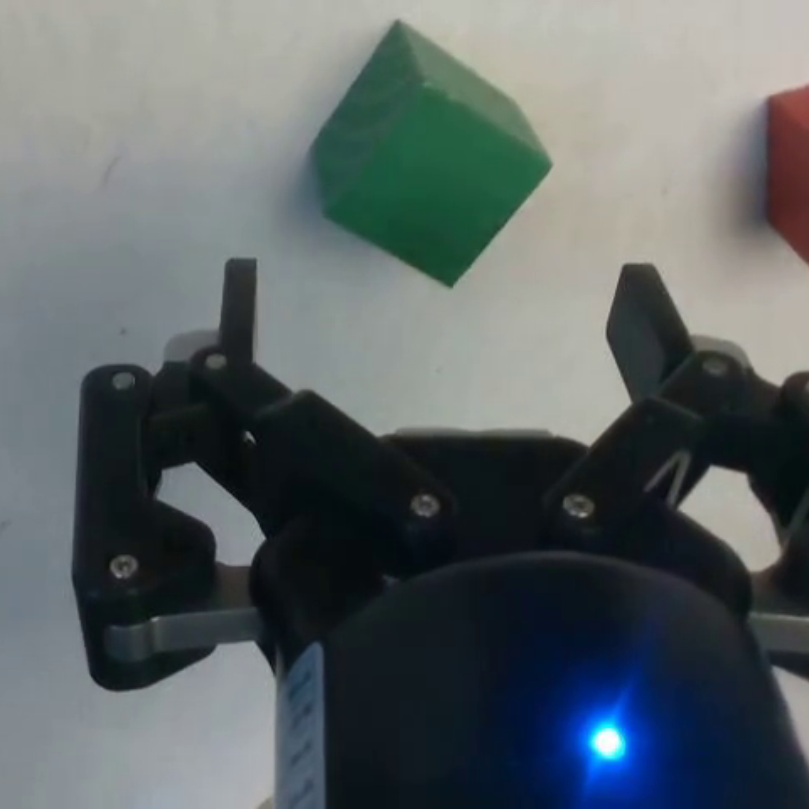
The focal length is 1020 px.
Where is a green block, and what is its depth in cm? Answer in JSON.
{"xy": [428, 155], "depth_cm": 29.3}
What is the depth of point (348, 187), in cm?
30.1
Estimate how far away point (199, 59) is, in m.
0.323
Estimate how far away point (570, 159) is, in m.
0.354
